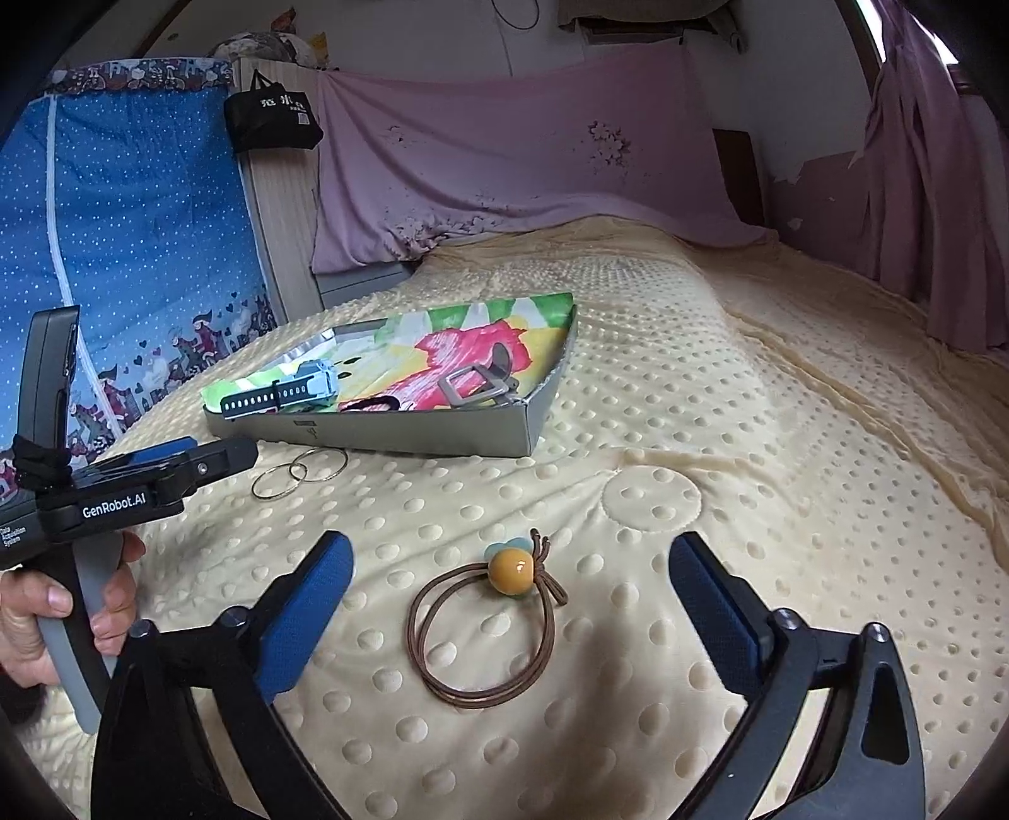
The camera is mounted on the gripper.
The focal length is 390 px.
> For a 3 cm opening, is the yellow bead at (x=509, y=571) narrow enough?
Yes.
